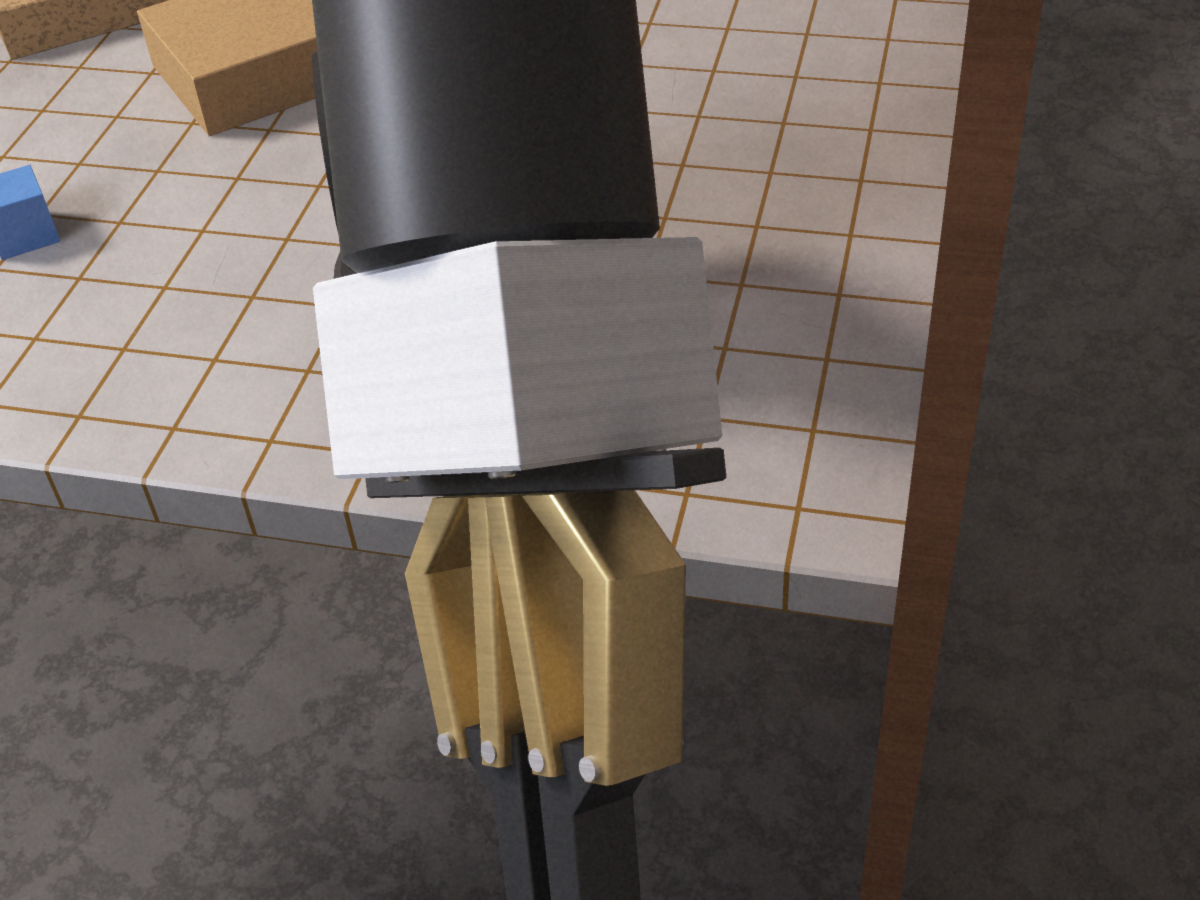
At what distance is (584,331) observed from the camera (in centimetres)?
28.0

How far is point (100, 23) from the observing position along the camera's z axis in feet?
3.207

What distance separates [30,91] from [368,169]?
741mm

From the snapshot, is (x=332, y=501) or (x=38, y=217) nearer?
(x=332, y=501)

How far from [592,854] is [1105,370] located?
183.6 cm

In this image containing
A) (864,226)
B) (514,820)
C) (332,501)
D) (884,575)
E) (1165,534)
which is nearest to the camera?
(514,820)

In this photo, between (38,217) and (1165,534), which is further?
(1165,534)

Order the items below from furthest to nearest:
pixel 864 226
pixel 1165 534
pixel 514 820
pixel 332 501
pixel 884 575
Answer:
1. pixel 1165 534
2. pixel 864 226
3. pixel 332 501
4. pixel 884 575
5. pixel 514 820

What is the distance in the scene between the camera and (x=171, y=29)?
90.6cm

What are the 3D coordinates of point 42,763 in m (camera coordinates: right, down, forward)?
(-0.598, 0.336, 1.666)

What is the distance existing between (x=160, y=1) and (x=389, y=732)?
0.903 m

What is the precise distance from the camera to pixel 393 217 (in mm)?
281

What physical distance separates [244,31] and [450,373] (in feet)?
2.242

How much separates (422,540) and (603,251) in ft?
0.250

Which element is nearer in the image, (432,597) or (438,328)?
(438,328)

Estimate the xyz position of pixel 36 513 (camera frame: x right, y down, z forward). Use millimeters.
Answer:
(-701, 79, 1932)

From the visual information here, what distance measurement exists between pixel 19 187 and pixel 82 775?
1001 millimetres

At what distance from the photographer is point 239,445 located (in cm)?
70.9

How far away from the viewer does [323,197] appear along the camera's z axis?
0.844m

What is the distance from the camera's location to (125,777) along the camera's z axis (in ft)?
5.404

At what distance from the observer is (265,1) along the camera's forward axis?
3.029 ft

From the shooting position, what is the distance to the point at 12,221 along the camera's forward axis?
808mm

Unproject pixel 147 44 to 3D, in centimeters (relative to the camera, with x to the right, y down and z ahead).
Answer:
(-27.4, -24.5, 93.9)
